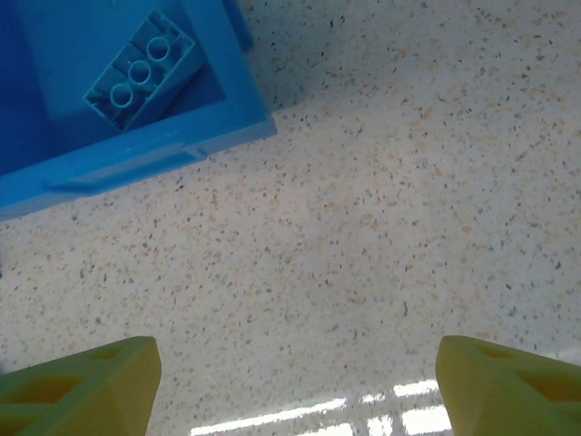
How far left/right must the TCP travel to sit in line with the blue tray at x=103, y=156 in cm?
That's 8.9cm left.

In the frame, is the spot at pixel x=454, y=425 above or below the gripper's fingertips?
In the frame, the spot at pixel x=454, y=425 is below the gripper's fingertips.

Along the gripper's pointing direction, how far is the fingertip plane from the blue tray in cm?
I'd say 9.1cm.

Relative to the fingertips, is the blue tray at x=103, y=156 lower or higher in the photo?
In the photo, the blue tray at x=103, y=156 appears higher than the fingertips.

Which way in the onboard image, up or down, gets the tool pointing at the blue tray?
The answer is up.

